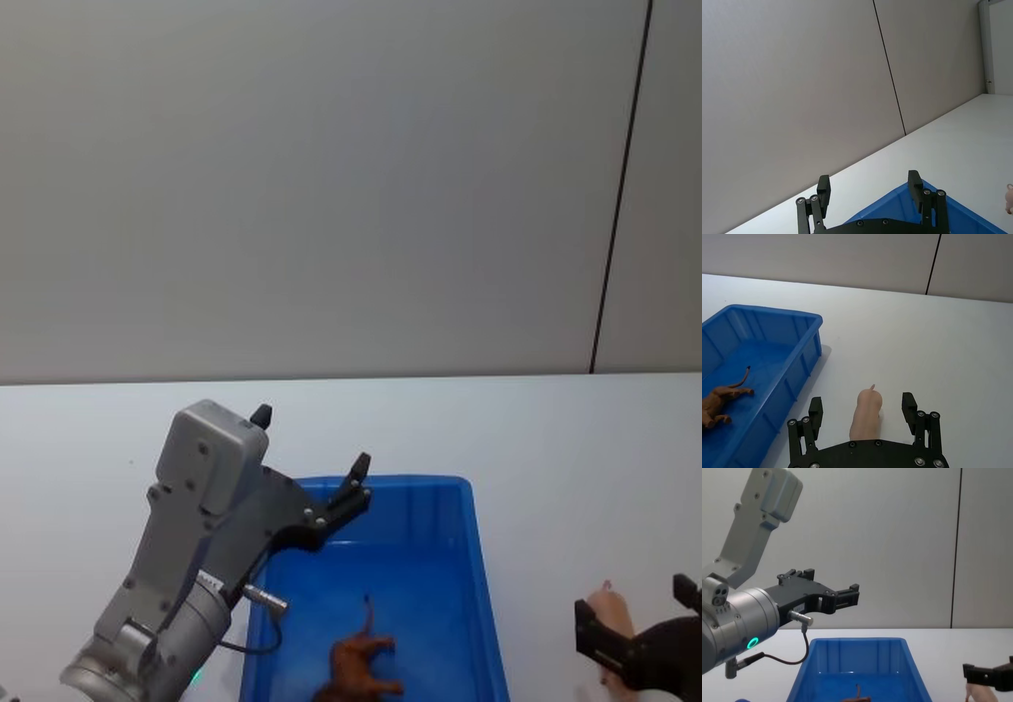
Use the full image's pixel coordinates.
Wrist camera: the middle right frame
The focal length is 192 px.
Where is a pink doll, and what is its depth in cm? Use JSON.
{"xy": [867, 420], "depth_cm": 20.2}
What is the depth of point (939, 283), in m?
0.48
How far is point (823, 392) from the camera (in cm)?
28.3
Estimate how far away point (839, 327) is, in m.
0.40
